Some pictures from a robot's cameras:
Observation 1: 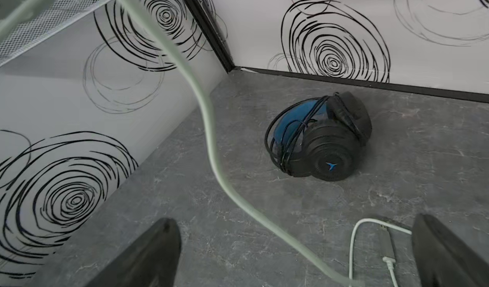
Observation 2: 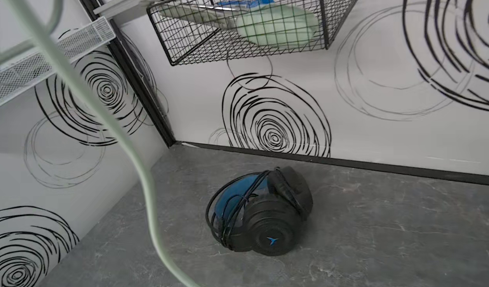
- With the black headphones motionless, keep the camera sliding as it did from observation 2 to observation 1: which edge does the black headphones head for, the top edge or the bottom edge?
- the top edge
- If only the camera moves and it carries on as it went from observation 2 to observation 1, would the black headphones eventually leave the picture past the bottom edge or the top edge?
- the top edge
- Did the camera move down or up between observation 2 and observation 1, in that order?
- down
